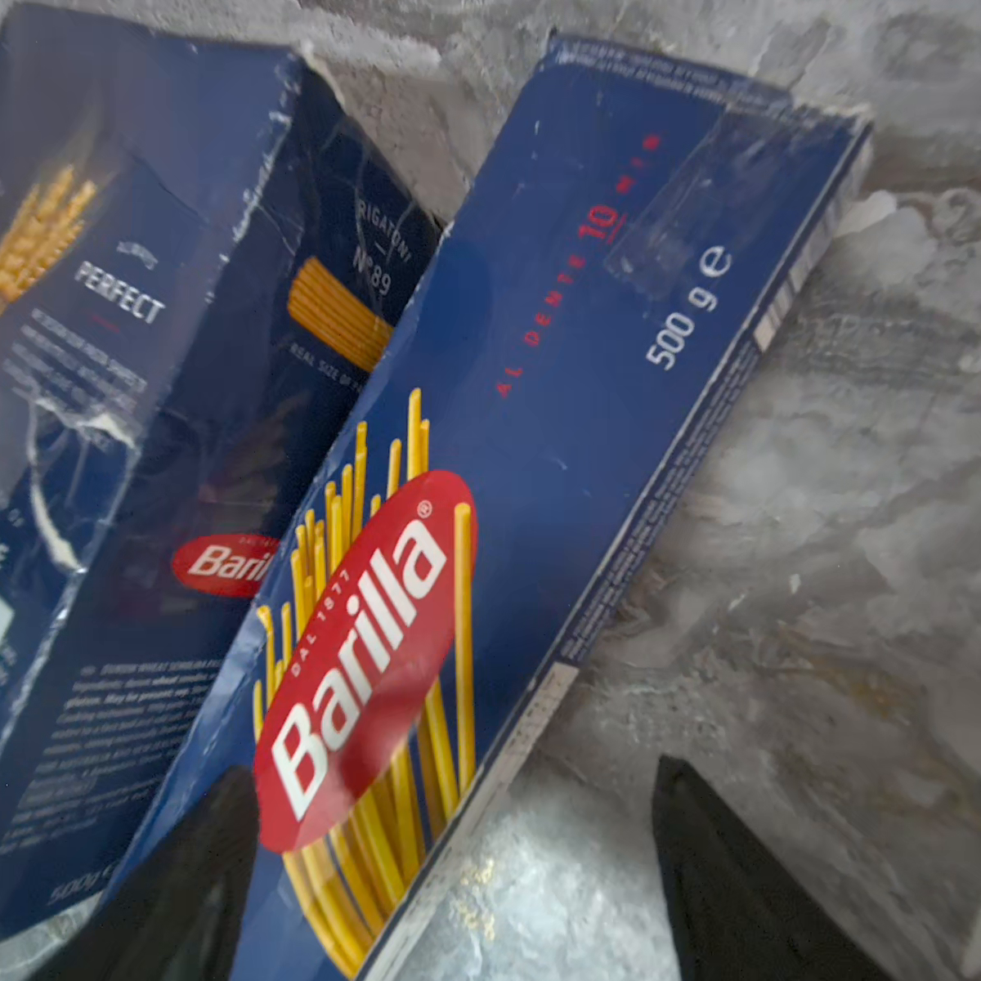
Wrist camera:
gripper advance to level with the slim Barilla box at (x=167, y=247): 5.6 cm.
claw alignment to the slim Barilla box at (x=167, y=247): Left by 5.9 cm and up by 7.8 cm.
